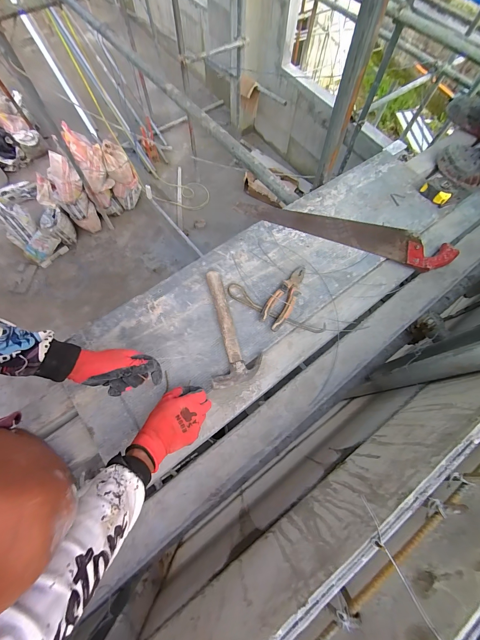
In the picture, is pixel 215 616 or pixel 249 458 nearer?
pixel 215 616

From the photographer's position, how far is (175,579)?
0.528 metres

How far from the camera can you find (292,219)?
74.3cm

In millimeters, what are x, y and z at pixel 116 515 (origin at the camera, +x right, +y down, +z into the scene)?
(-153, 241, 327)

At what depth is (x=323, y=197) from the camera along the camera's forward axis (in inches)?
30.74

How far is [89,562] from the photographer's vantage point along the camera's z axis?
0.280 metres

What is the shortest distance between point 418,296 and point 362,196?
0.335 m

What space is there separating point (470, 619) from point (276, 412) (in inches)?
13.99

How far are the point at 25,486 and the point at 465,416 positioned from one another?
0.499 m

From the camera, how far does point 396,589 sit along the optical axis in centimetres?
34.5

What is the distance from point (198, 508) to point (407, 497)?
1.204 feet

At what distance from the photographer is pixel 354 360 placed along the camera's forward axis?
2.030 ft

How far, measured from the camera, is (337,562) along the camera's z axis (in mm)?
283

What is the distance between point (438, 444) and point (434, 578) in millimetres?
156

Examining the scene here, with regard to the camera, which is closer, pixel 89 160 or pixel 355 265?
pixel 355 265

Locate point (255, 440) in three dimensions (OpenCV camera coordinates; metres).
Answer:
(0.032, 0.250, 0.551)

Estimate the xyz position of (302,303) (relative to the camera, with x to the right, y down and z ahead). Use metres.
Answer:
(0.154, -0.040, 0.656)

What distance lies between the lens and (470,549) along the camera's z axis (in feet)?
1.070

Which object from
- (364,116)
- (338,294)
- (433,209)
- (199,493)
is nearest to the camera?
(199,493)

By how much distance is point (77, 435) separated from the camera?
1.776 feet

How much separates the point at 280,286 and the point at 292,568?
1.690 ft

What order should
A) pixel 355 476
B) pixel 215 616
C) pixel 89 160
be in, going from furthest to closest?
pixel 89 160 → pixel 355 476 → pixel 215 616

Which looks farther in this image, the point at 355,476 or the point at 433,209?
the point at 433,209
